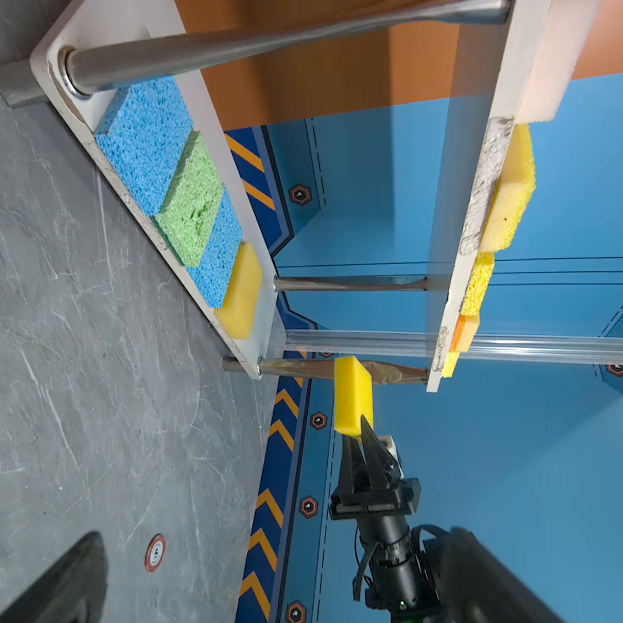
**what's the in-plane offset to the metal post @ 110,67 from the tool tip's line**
left 10.5 cm / up 12.2 cm

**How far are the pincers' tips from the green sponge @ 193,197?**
~35.5 cm

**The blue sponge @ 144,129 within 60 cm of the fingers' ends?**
yes

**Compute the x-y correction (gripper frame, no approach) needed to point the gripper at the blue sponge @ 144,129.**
left 10.6 cm / up 8.8 cm

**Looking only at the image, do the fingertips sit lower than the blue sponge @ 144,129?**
yes

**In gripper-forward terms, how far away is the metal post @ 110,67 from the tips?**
~23.8 cm

